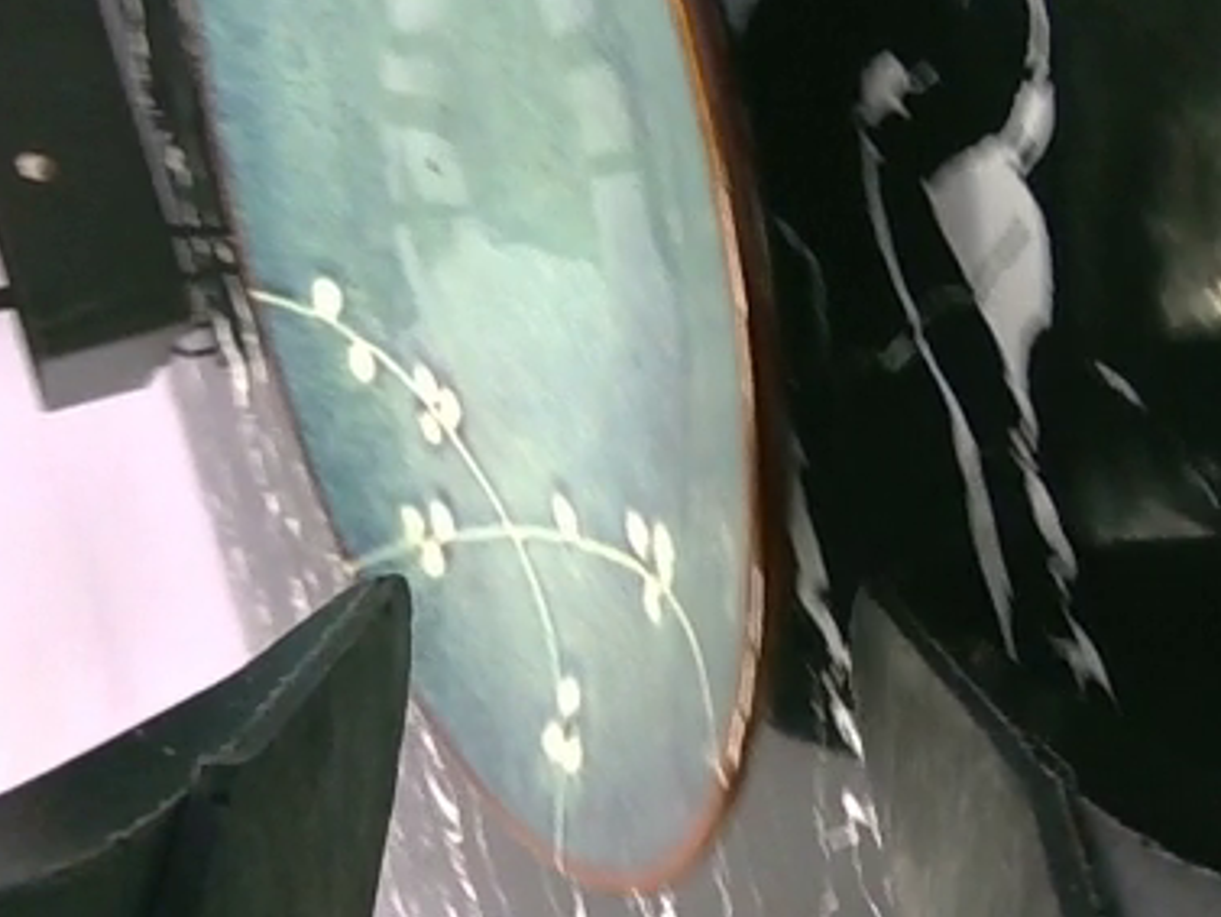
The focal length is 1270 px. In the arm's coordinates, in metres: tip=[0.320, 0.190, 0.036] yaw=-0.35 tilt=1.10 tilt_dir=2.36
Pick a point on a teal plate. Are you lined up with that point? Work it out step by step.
Teal plate: pixel (497, 221)
Where the gripper would land if lowered vertically: (819, 547)
Gap right in the picture ≈ -0.077 m
Gap up in the picture ≈ 0.023 m
Picture right, in the arm's axes = (cos(yaw), sin(yaw)) = (cos(-0.35), sin(-0.35)) = (0.939, -0.343)
Picture up, in the arm's axes = (-sin(yaw), cos(yaw)) = (0.343, 0.939)
Move = gap right × picture right + gap up × picture up = -0.077 × (0.939, -0.343) + 0.023 × (0.343, 0.939) = (-0.064, 0.048) m
New position = tip + move = (0.320, 0.190) + (-0.064, 0.048) = (0.256, 0.238) m
Length of the move = √((-0.064)² + 0.048²) = 0.080 m
Lined up (within 0.02 m)? 0.080 ≥ 0.02, so no
